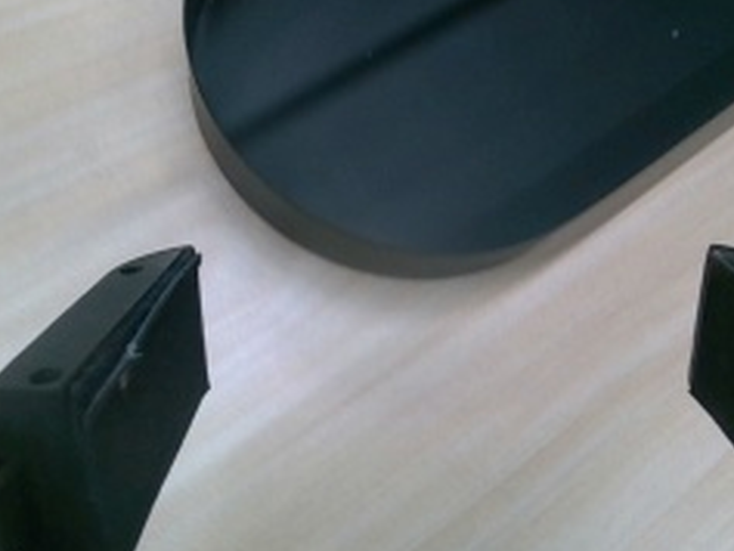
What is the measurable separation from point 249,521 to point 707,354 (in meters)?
0.14

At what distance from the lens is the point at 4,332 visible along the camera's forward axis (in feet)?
0.63

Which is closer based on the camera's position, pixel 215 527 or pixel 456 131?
pixel 215 527

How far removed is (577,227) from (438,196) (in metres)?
0.05

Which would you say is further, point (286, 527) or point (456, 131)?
point (456, 131)

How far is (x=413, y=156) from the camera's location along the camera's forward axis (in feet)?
0.75

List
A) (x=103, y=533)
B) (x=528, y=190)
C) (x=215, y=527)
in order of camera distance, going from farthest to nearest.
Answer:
1. (x=528, y=190)
2. (x=215, y=527)
3. (x=103, y=533)

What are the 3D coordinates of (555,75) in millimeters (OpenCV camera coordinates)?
(71, -75, 247)

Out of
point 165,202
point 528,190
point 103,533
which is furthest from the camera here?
point 528,190

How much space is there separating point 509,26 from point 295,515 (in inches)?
7.36

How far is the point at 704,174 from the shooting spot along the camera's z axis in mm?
248

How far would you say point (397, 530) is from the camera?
195 mm

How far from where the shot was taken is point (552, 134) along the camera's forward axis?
240 mm

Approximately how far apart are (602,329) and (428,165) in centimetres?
8.0

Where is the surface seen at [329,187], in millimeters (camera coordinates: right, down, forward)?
(-12, -29, 220)

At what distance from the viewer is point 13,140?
207 mm

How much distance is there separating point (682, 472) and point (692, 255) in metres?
0.07

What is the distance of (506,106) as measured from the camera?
0.24 meters

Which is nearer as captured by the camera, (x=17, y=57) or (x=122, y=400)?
(x=122, y=400)

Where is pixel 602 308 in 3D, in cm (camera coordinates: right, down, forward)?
(7.9, 1.1, 22.5)

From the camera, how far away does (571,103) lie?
0.804 feet

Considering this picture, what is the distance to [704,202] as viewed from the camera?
24.4 cm

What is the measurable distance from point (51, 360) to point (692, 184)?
0.781ft
